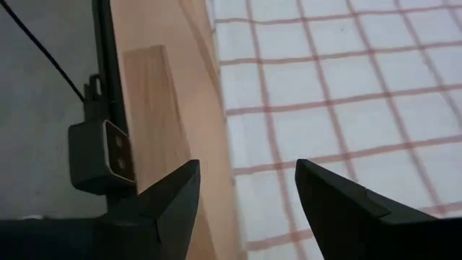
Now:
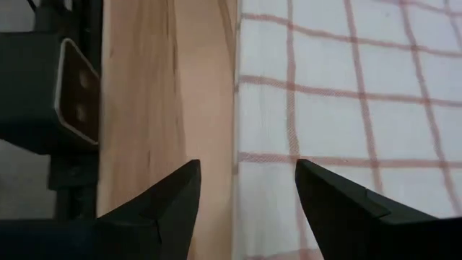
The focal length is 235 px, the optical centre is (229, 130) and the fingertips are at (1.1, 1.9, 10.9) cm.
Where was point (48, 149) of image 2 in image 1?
[103, 191]
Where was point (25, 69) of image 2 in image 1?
[86, 145]
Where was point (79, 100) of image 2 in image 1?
[118, 155]
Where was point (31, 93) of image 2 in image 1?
[92, 159]
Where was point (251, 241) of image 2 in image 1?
[251, 232]
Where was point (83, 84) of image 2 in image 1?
[119, 144]
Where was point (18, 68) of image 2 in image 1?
[82, 146]
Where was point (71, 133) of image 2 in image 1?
[118, 178]
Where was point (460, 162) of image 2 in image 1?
[425, 140]
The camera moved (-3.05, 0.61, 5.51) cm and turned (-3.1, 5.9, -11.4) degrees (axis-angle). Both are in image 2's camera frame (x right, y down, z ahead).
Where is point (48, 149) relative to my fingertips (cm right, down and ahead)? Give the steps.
Same point in image 1: (103, 191)
Lens distortion: small, but the point shifts too little to triangulate reliably
Estimated depth ≈ 11.9 cm
Right of the camera = (x − centre x) × depth ÷ focal length = (48 − 229) × 11.9 ÷ 235 = -9.2 cm
Down from the camera = (y − centre y) × depth ÷ focal length = (149 − 130) × 11.9 ÷ 235 = 1.0 cm
From the fingertips = (right, down, depth) − fingertips = (-9.2, 1.0, 11.9) − (1.1, 1.9, 10.9) = (-10.3, -0.9, 1.0) cm
Is that point where the fingertips would close? no
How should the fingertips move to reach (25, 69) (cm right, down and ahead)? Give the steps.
Same point in image 1: (86, 145)
Lens distortion: small
Without the rotation = (86, 145) rotated by (3.1, -5.9, 11.4) degrees = (52, 100)
Parallax in y = 100 − 69 = 31 px
Pixels from centre = 100 − 130 = -30 px
Depth = (focal length × move down − pixels from centre × move ahead) ÷ parallax = (235 × 0.61 − (-30) × 5.51) ÷ 31 = (143.35 − (-165.3)) ÷ 31 = 308.65 ÷ 31 = 10.0 cm
Right of the camera ≈ -8.9 cm
Down from the camera ≈ -2.6 cm
From the fingertips = (right, down, depth) − fingertips = (-8.9, -2.6, 10.0) − (1.1, 1.9, 10.9) = (-10.0, -4.5, -0.9) cm
Is that point where the fingertips would close? no
